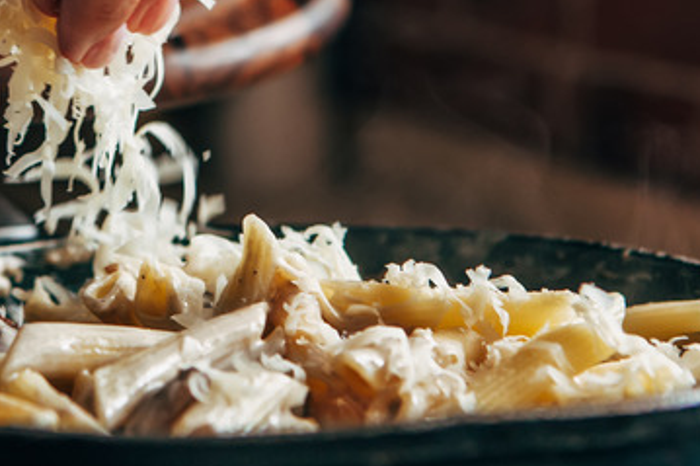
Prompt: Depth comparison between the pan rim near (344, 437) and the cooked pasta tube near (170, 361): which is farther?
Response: the cooked pasta tube

